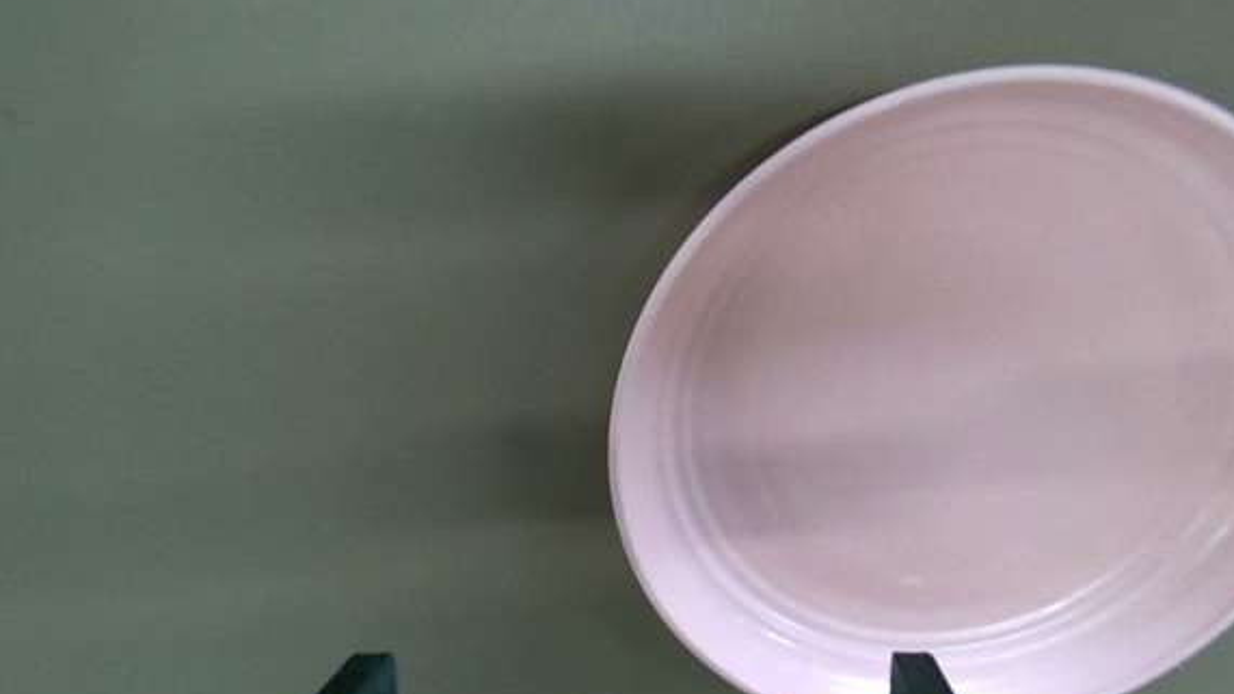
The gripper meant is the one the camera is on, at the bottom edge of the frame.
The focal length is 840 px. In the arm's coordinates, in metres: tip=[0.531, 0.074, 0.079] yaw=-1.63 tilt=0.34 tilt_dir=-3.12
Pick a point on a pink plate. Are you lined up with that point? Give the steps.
Pink plate: pixel (990, 390)
Spot straight below the gripper: (652, 473)
Offset right in the picture ≈ 0.097 m
Offset up in the picture ≈ 0.015 m
Picture right, in the arm's axes = (cos(yaw), sin(yaw)) = (cos(-1.63), sin(-1.63)) = (-0.059, -0.998)
Picture up, in the arm's axes = (-sin(yaw), cos(yaw)) = (0.998, -0.059)
Move = offset right × picture right + offset up × picture up = 0.097 × (-0.059, -0.998) + 0.015 × (0.998, -0.059) = (0.009, -0.098) m
Goal = tip + move = (0.531, 0.074) + (0.009, -0.098) = (0.540, -0.024) m
Distance to move = √(0.009² + (-0.098)²) = 0.098 m
Lined up (within 0.02 m)? 0.098 ≥ 0.02, so no
